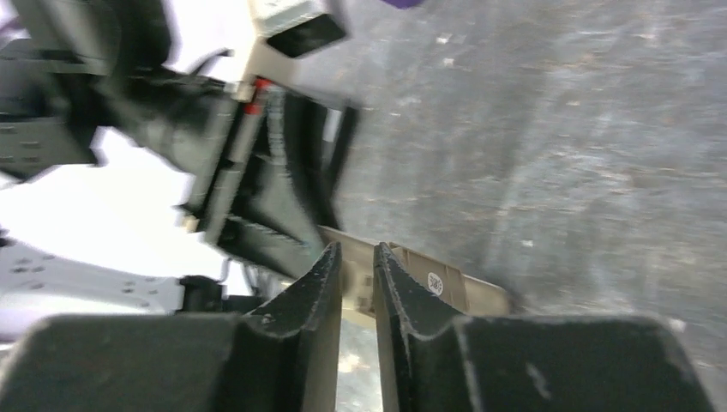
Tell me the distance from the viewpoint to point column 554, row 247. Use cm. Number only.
18.5

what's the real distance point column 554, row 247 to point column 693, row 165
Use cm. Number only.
6.5

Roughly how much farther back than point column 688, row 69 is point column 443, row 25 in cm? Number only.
15.4

